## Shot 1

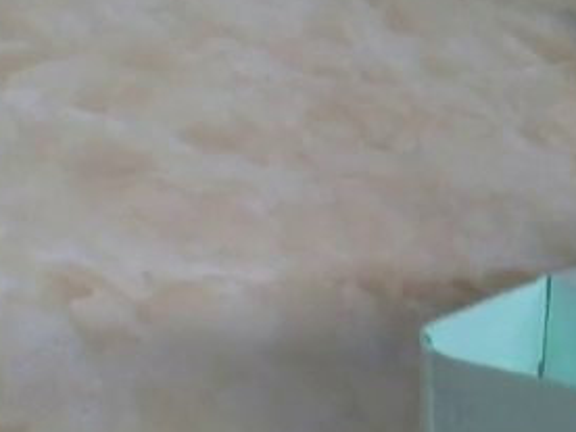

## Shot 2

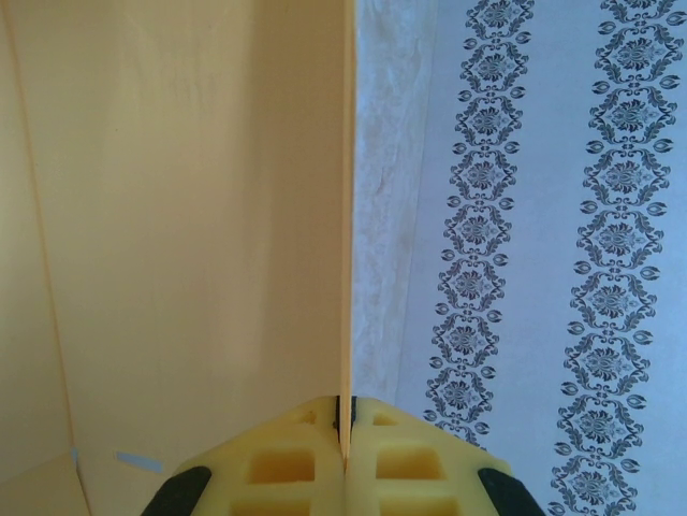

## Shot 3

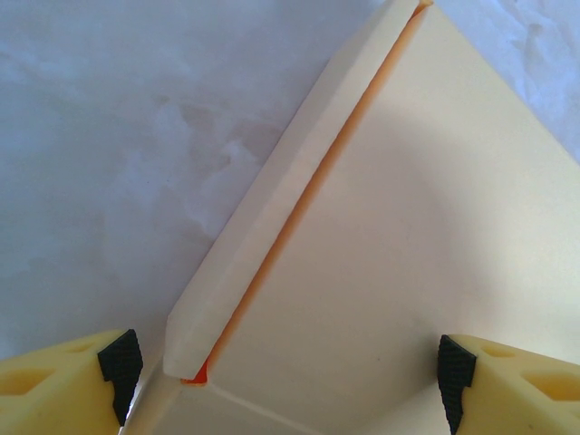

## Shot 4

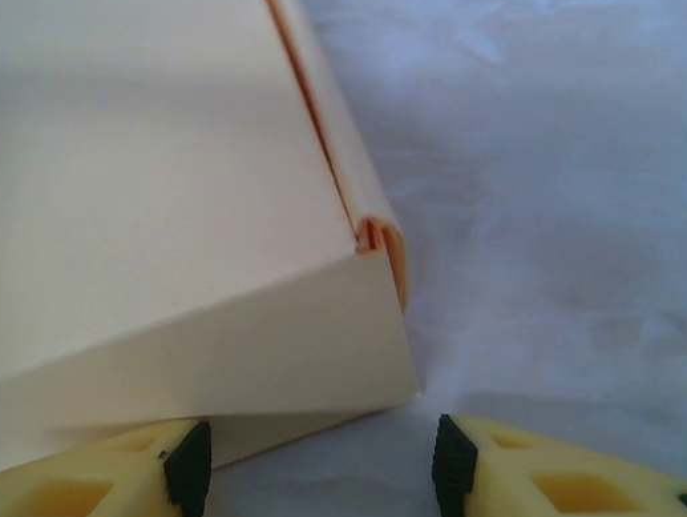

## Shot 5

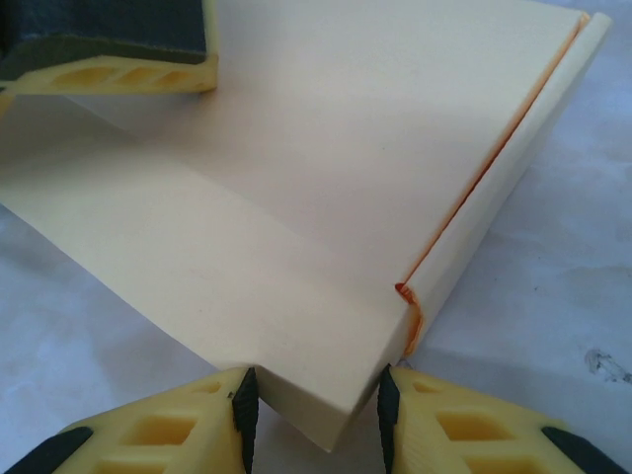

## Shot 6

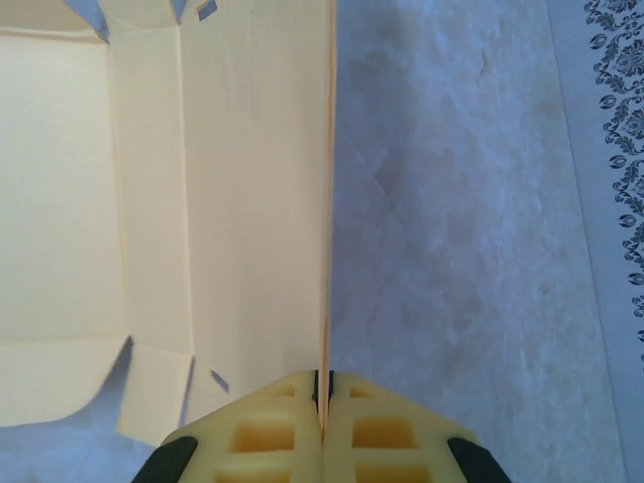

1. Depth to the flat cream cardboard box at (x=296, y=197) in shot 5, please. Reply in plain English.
The camera depth at the flat cream cardboard box at (x=296, y=197) in shot 5 is 3.9 inches.
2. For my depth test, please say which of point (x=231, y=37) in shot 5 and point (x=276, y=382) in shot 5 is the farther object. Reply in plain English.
Of point (x=231, y=37) in shot 5 and point (x=276, y=382) in shot 5, the more remote from the camera is point (x=231, y=37) in shot 5.
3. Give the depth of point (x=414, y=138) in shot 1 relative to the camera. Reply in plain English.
Point (x=414, y=138) in shot 1 lies at roughly 13.1 inches from the camera.
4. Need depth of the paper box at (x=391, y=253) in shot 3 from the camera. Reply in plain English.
The depth of the paper box at (x=391, y=253) in shot 3 is 3.4 inches.
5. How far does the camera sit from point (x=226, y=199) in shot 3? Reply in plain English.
Along the camera's viewing axis, point (x=226, y=199) in shot 3 is 4.4 inches out.
